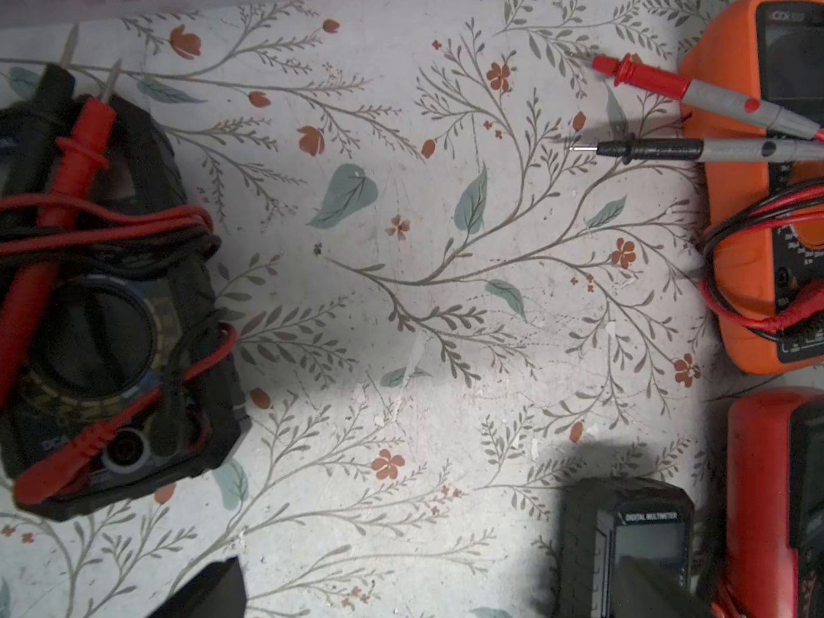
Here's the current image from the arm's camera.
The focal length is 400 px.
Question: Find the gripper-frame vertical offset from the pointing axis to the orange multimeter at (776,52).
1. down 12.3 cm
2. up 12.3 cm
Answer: 2

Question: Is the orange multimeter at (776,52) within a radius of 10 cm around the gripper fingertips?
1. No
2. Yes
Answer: 1

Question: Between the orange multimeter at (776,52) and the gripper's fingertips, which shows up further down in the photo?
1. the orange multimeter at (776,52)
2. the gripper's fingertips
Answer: 2

